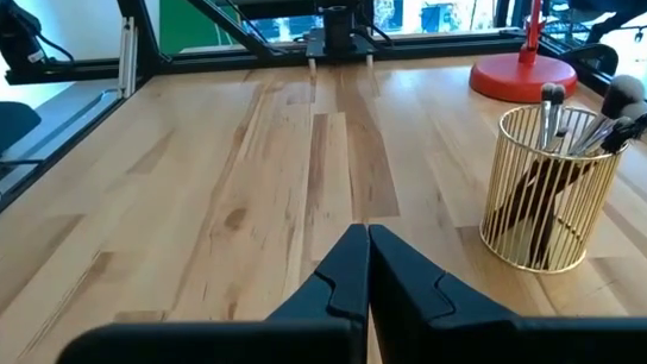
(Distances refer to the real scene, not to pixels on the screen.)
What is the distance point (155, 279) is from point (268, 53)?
0.52 meters

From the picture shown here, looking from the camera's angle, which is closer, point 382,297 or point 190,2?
point 382,297

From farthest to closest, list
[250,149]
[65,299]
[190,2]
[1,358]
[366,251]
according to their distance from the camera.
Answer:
[190,2], [250,149], [65,299], [1,358], [366,251]

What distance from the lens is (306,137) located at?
486mm

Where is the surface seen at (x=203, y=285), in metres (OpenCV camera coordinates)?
(-0.091, 0.079, 0.299)

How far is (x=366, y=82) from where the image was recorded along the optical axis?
0.63 metres

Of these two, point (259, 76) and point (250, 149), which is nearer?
point (250, 149)

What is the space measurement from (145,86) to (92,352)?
2.424ft

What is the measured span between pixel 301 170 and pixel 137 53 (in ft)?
1.54

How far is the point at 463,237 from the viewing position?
31.9 centimetres

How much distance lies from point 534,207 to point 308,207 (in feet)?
0.63

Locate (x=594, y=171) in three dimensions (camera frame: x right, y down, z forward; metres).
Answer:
(0.175, -0.006, 0.241)

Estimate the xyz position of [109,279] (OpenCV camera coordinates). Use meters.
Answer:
(-0.170, 0.077, 0.311)

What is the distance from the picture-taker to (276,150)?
46.3cm

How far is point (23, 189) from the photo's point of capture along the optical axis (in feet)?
1.40

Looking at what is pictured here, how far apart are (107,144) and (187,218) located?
0.23 meters

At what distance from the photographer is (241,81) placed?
67.7 cm

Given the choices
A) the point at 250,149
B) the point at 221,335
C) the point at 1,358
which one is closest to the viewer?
the point at 221,335

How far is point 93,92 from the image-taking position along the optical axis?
67.7 cm

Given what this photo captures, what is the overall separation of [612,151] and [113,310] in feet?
1.15

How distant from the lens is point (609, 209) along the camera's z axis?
13.04 inches

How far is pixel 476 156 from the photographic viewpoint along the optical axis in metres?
0.42

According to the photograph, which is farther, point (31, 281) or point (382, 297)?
point (31, 281)
